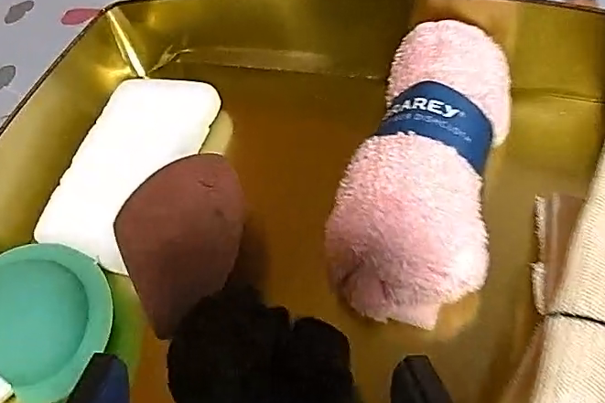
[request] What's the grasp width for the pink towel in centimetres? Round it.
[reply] From the image, the width of the pink towel is estimated at 5 centimeters.
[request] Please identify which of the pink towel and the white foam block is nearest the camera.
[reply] Between the pink towel and the white foam block, the lens is nearest to the pink towel.
